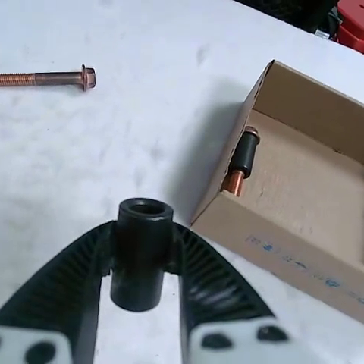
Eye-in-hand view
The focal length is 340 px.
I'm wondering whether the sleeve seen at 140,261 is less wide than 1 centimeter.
No
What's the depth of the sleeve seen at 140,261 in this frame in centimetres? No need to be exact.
~12 centimeters
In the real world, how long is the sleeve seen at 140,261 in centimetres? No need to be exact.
~4 centimeters
